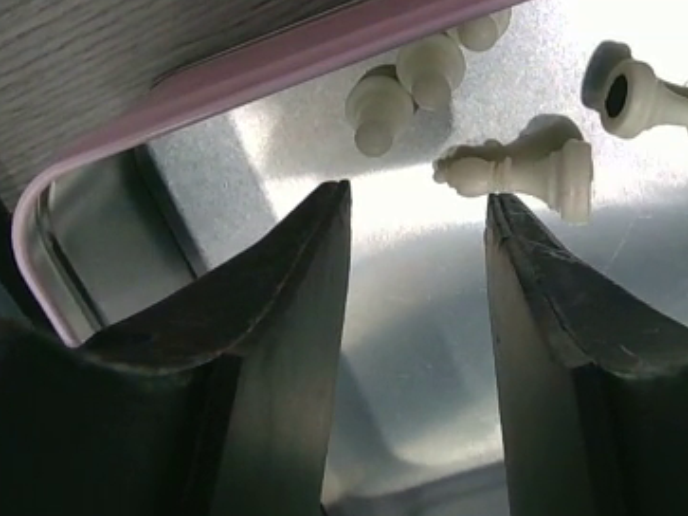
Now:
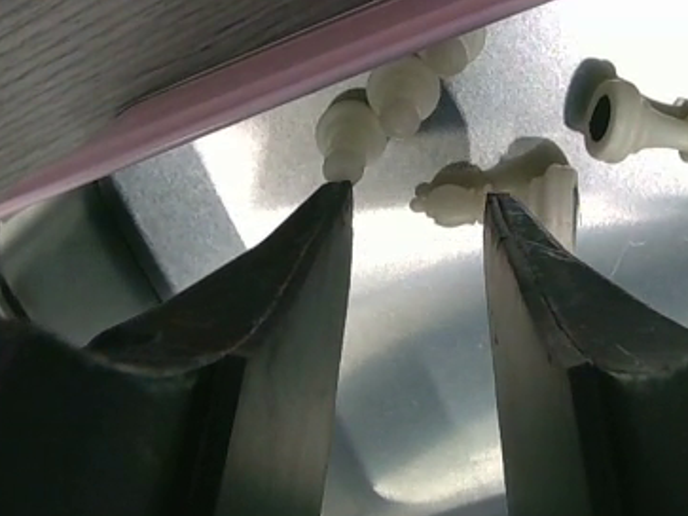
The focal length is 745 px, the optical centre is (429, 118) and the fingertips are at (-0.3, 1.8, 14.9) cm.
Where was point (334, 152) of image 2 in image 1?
[364, 123]
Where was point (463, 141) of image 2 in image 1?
[485, 116]
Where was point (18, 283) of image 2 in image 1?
[66, 241]
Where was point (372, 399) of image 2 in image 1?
[387, 361]
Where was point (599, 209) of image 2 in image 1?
[611, 182]
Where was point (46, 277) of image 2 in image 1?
[89, 238]
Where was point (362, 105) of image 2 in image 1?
[391, 80]
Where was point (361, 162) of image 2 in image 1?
[389, 133]
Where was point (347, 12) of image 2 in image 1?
out of view
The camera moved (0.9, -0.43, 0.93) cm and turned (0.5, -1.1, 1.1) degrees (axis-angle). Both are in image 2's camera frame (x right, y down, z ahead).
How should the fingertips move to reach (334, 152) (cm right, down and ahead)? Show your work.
In image 1: (364, 123)
Lens distortion: small
Corrected for the turn = (364, 123) rotated by (-0.5, 1.1, -1.1) degrees = (379, 131)
Parallax in x = 379 − 334 = 45 px
Pixels from centre = 379 − 429 = -50 px
Depth = (focal length × move right − pixels from centre × move ahead) / parallax = (745 × 0.9 − (-50) × 0.93) / 45 = (670.5 − (-46.5)) / 45 = 717 / 45 = 15.9 cm
Right of the camera = (x − centre x) × depth / focal length = (334 − 429) × 15.9 / 745 = -2.0 cm
Down from the camera = (y − centre y) × depth / focal length = (152 − 118) × 15.9 / 745 = 0.7 cm
Offset = (right, down, depth) − fingertips = (-2.0, 0.7, 15.9) − (-0.3, 1.8, 14.9) = (-1.7, -1.1, 1.0) cm
Between the fingers? maybe
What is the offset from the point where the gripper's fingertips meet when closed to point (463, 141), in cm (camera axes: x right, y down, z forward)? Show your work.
In image 1: (485, 116)
Lens distortion: small
Corrected for the turn = (485, 116) rotated by (-0.5, 1.1, -1.1) degrees = (499, 121)
Parallax in x = 499 − 463 = 36 px
Pixels from centre = 499 − 429 = 70 px
Depth = (focal length × move right − pixels from centre × move ahead) / parallax = (745 × 0.9 − 70 × 0.93) / 36 = (670.5 − 65.1) / 36 = 605.4 / 36 = 16.8 cm
Right of the camera = (x − centre x) × depth / focal length = (463 − 429) × 16.8 / 745 = 0.8 cm
Down from the camera = (y − centre y) × depth / focal length = (141 − 118) × 16.8 / 745 = 0.5 cm
Offset = (right, down, depth) − fingertips = (0.8, 0.5, 16.8) − (-0.3, 1.8, 14.9) = (1.1, -1.3, 1.9) cm
Between the fingers? no
